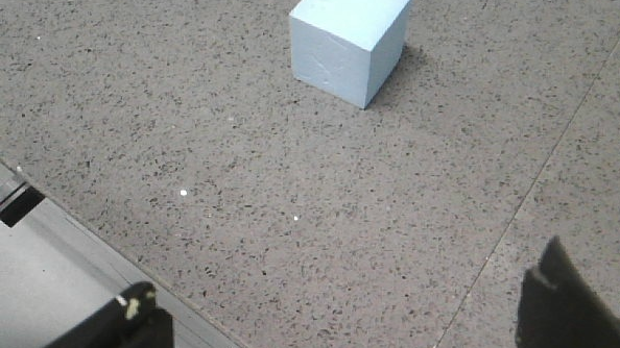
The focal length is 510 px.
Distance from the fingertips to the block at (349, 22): twenty-four centimetres.
